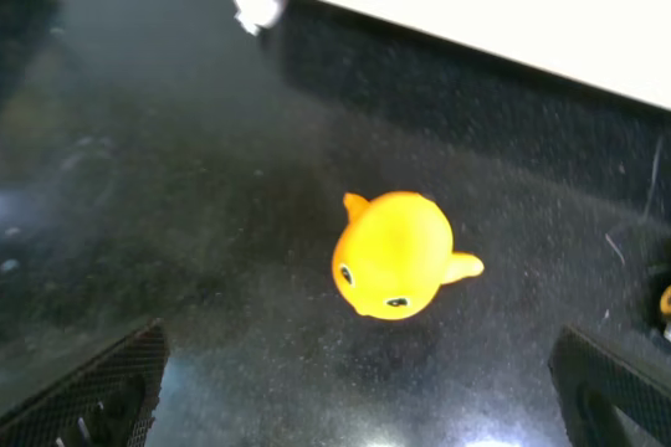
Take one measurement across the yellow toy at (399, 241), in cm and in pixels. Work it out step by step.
Actual span ~ 6.7 cm
Opposite edges: (335, 281), (443, 215)
Span in the image = sqrt((443 - 335)**2 + (281 - 215)**2) = 127 px
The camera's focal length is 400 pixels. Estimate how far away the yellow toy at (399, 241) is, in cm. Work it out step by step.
Depth = focal length * actual span / span in the image = 400 * 6.7 / 127 = 21.1 cm
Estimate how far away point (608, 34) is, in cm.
25.5
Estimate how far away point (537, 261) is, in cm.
31.3
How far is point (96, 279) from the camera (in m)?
0.357
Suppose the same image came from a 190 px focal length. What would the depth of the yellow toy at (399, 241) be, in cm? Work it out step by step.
Depth = focal length * actual span / span in the image = 190 * 6.7 / 127 = 10.0 cm
